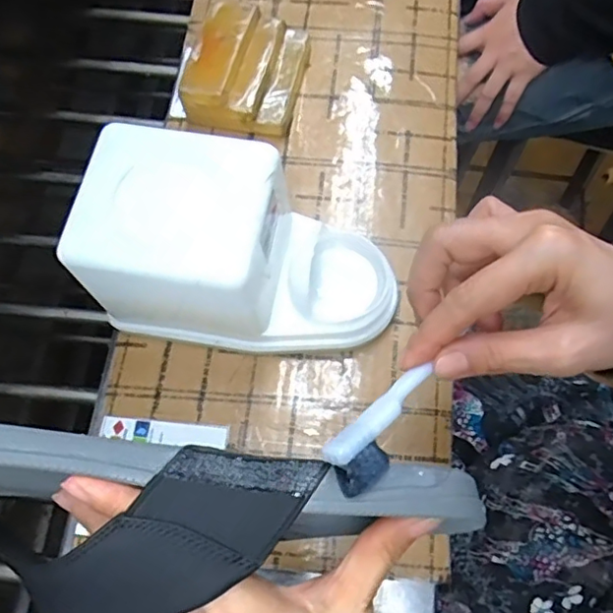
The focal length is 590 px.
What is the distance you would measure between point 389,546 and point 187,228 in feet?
0.671

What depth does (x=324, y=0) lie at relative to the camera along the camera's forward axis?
539 mm

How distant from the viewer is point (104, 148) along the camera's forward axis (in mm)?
360

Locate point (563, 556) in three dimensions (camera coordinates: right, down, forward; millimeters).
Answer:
(157, 153, 345)

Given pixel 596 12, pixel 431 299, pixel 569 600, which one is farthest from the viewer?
pixel 596 12

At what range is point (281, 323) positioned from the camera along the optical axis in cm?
38.9

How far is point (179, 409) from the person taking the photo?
396 millimetres

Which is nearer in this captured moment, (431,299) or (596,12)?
(431,299)

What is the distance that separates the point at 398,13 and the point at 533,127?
9.42 inches

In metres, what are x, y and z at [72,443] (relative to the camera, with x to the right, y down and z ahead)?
(-0.085, 0.050, 0.218)

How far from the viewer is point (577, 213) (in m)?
1.388

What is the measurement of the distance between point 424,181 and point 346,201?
0.063 metres

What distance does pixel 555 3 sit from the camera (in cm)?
59.1

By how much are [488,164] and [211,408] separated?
42.59 inches

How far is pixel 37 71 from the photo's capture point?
1083 mm

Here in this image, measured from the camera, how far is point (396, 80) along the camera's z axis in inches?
19.72

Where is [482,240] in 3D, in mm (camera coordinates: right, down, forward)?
(78, -29, 257)

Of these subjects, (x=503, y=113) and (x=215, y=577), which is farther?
(x=503, y=113)

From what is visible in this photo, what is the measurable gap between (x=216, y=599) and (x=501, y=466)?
27.5 cm

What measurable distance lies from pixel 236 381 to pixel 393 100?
26.6 centimetres

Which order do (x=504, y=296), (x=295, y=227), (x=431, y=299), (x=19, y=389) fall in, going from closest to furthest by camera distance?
(x=504, y=296)
(x=431, y=299)
(x=295, y=227)
(x=19, y=389)

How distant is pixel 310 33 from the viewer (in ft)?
1.707

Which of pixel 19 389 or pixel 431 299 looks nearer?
pixel 431 299
